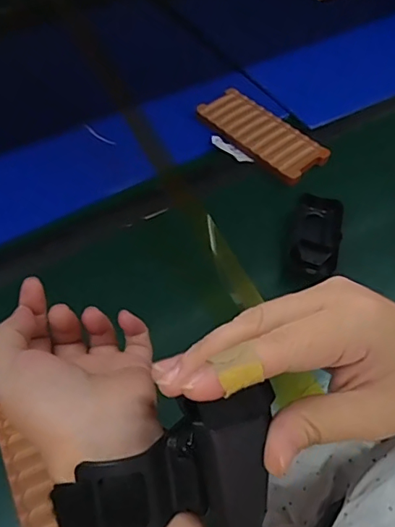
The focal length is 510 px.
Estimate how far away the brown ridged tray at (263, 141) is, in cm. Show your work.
Endpoints: (201, 103), (306, 171)
Real size ≈ 16.1 cm
Apparent size = √((306 - 201)² + (171 - 103)²) = 125 px
Distance = focal length · real size / apparent size = 510 · 16.1 / 125 = 65.7 cm
